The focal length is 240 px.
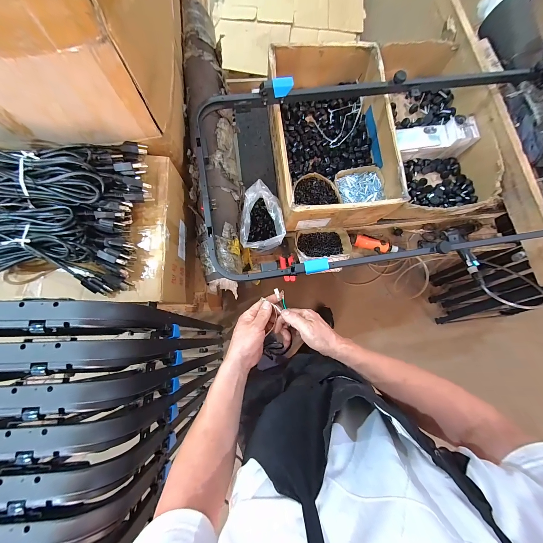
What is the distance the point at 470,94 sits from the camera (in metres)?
0.833

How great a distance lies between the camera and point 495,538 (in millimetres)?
184

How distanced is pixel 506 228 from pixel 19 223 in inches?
57.98

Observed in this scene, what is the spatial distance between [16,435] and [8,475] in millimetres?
55

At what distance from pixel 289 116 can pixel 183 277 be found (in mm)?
665

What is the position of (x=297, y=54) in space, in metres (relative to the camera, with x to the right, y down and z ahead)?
(0.082, -0.674, 0.739)

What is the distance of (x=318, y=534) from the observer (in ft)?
0.671

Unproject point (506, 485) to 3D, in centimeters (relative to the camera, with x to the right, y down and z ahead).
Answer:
(21.2, 19.3, 21.5)

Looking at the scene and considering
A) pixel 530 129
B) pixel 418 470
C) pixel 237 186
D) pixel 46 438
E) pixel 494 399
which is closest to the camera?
pixel 418 470

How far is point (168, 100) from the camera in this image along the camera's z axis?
54.3 cm

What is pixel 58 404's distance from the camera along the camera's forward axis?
1.186 ft

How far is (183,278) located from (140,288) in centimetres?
14.5

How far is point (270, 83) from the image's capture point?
60.6 centimetres

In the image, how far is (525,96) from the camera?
77.6cm

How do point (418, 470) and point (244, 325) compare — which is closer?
point (418, 470)

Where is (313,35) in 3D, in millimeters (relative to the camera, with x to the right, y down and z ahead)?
(295, -1647, 1657)

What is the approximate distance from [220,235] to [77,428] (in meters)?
0.445

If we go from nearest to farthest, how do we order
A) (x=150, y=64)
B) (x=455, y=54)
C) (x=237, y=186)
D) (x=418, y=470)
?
(x=418, y=470) → (x=150, y=64) → (x=237, y=186) → (x=455, y=54)

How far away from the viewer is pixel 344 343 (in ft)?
1.550

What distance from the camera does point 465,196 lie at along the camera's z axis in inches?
32.93

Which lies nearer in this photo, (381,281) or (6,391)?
(6,391)

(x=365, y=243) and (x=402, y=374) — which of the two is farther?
(x=365, y=243)

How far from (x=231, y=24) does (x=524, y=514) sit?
245.9cm
